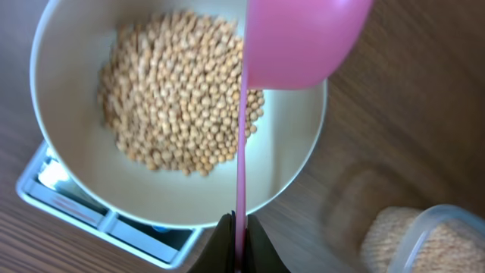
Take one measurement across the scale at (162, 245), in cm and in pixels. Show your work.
True size ≈ 15.6 cm
Edge pixels: (26, 166), (186, 255)
Size in pixels = √((186 - 26)² + (255 - 166)²) = 183 px
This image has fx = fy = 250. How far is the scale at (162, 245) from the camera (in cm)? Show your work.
Distance from the camera = focal length · true size / size in pixels = 250 · 15.6 / 183 = 21.3 cm
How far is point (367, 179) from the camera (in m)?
0.291
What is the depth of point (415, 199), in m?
0.307
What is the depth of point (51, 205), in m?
0.206
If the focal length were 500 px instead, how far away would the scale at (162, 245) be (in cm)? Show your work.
Distance from the camera = focal length · true size / size in pixels = 500 · 15.6 / 183 = 42.6 cm
